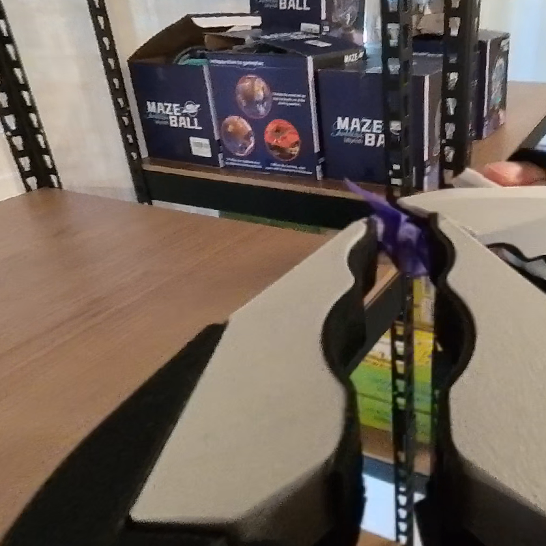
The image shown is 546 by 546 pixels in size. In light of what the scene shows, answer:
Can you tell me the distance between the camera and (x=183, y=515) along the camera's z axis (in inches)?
2.76

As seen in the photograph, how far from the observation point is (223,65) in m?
0.840

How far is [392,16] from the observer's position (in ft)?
1.557

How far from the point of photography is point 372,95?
0.721m

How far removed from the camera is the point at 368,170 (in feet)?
2.548

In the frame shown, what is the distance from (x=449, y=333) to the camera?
0.098 meters

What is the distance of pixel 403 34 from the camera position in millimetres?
472

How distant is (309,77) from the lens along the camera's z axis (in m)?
0.758

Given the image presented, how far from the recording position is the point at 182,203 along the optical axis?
988 millimetres
